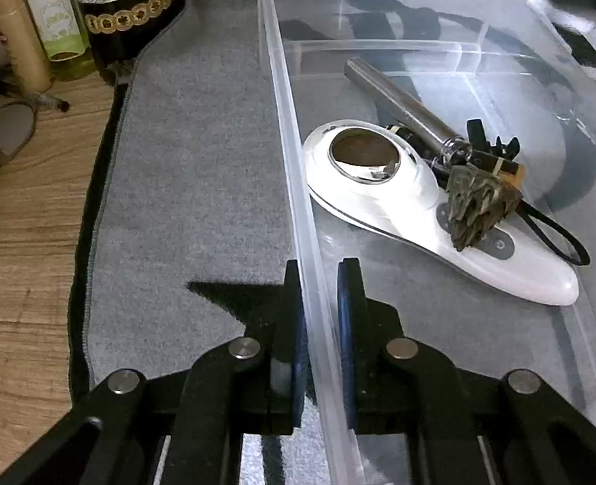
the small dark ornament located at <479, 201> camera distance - 15.6 cm.
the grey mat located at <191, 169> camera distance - 20.6 cm.
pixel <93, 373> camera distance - 16.0 cm.
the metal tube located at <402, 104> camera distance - 19.7 cm.
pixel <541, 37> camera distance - 17.1 cm.
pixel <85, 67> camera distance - 25.1 cm.
